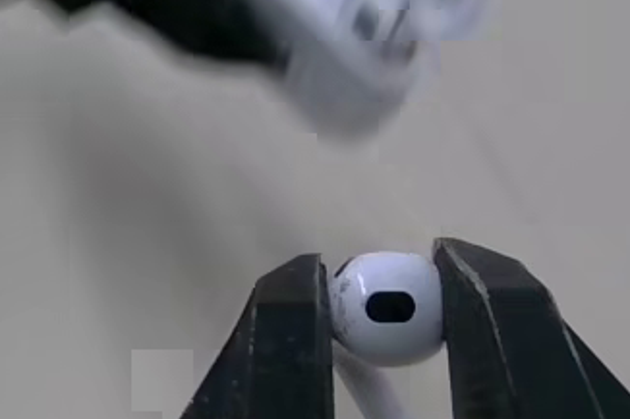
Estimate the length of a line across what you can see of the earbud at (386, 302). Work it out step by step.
Physical span ≈ 1.4 cm
Endpoints: (386, 253), (386, 365)
Apparent span = 365 − 253 = 112 px
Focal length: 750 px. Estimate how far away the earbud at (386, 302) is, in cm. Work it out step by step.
Depth = focal length × physical span / apparent span = 750 × 1.4 / 112 = 9.4 cm
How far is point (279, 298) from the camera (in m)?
0.08
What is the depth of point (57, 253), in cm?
30.0
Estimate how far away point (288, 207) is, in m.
0.33
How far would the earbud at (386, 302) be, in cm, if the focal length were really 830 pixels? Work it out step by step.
Depth = focal length × physical span / apparent span = 830 × 1.4 / 112 = 10.4 cm
